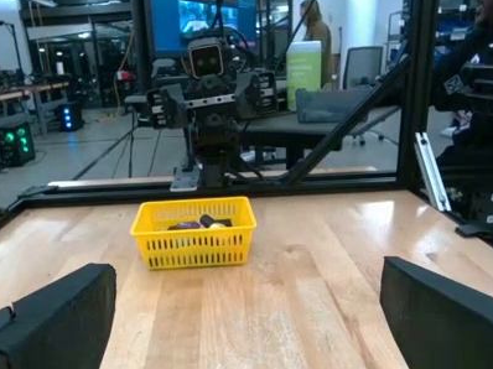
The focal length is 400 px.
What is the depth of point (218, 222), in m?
0.551
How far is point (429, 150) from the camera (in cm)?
68.6
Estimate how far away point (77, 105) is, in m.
5.145
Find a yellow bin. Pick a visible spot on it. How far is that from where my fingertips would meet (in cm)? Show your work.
Where the fingertips would meet: pixel (247, 271), depth ≈ 11.0 cm
Yellow bin: pixel (183, 248), depth ≈ 48.8 cm
Forward = object depth − fingertip depth = 48.8 − 11.0 = 37.8 cm
Right of the fingertips ≈ -4.2 cm
Down from the fingertips ≈ 3.8 cm
Total distance = √(forward² + right² + down²) = √(37.8² + (-4.2)² + 3.8²) = 38.2 cm
